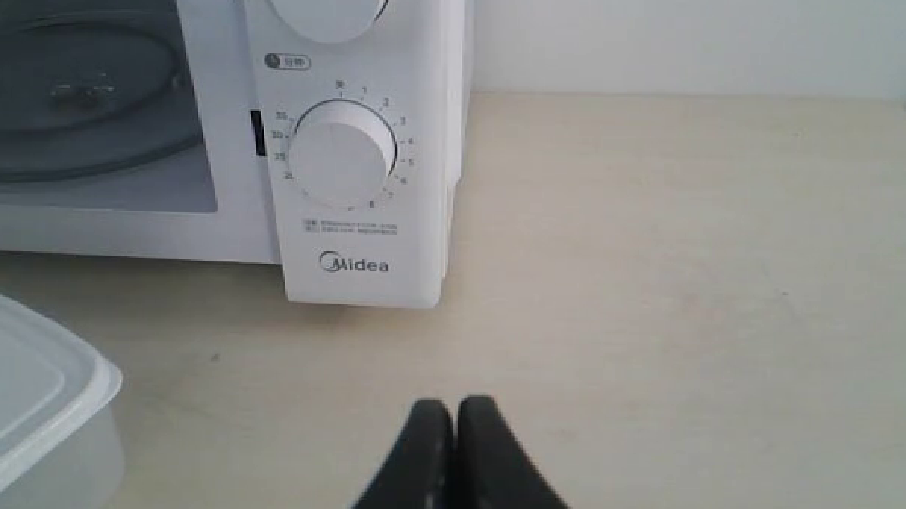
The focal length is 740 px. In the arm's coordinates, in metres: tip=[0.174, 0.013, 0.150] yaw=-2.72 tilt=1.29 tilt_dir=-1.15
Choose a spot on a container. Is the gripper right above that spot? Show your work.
Container: pixel (26, 427)
Where the gripper would land: below the picture
Gap right in the picture ≈ -0.150 m
Gap up in the picture ≈ 0.102 m
Picture right, in the arm's axes = (cos(yaw), sin(yaw)) = (cos(-2.72), sin(-2.72)) = (-0.912, -0.409)
Picture up, in the arm's axes = (-sin(yaw), cos(yaw)) = (0.409, -0.912)
Move = gap right * picture right + gap up * picture up = -0.150 * (-0.912, -0.409) + 0.102 * (0.409, -0.912) = (0.179, -0.032) m
Goal = tip + move = (0.174, 0.013) + (0.179, -0.032) = (0.353, -0.019) m
Distance to move = sqrt(0.179^2 + (-0.032)^2) = 0.182 m
Lined up (within 0.02 m)? 0.182 >= 0.02, so no
